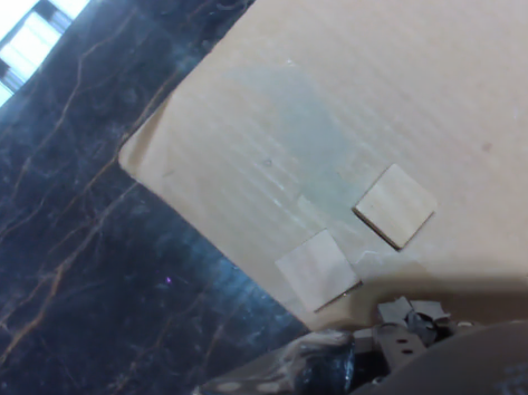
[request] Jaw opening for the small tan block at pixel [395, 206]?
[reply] 0.029 metres
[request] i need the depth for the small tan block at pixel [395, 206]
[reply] 0.242 metres
